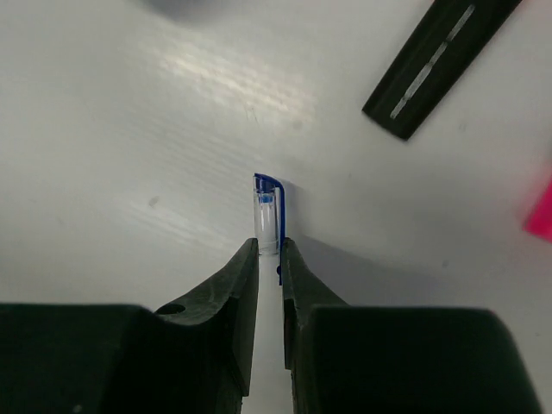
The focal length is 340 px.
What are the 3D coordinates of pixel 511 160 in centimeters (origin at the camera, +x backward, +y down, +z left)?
(-14.3, -1.9, -9.8)

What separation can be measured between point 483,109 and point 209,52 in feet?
0.405

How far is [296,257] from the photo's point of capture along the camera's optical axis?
0.391 feet

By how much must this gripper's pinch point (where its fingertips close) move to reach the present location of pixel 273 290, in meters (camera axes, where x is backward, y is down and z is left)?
(-0.018, 0.023, -0.001)

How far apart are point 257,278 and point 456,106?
11.0cm

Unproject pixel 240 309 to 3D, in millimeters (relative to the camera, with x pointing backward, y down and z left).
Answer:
(-76, 23, 10)

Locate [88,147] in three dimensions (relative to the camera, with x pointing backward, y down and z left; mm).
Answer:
(-172, -29, 100)

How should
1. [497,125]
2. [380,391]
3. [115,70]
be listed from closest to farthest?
[380,391] < [497,125] < [115,70]

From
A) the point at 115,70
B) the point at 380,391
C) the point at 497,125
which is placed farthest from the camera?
the point at 115,70

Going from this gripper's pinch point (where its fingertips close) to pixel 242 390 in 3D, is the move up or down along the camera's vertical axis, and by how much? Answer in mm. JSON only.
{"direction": "down", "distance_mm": 25}

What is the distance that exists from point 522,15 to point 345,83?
0.074m

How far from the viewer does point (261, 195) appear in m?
0.150

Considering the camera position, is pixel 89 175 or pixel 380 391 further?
pixel 89 175

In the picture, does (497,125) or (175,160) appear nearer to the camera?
(497,125)

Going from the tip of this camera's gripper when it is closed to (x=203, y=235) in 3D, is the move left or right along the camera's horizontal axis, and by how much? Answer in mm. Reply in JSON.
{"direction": "left", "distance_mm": 34}

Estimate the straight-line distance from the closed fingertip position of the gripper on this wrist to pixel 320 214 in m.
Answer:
0.029

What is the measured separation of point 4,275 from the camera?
0.192m

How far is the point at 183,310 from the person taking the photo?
0.239ft

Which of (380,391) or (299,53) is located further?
(299,53)

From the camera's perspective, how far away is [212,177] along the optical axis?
0.540ft

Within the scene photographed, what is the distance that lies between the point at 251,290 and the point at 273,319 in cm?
8.3

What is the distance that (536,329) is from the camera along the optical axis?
15.3cm

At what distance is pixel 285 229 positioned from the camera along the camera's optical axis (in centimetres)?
16.1

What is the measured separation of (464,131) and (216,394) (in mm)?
139

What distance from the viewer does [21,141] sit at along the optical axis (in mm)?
177

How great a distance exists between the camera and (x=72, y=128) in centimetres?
17.2

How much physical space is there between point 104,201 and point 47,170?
3.6cm
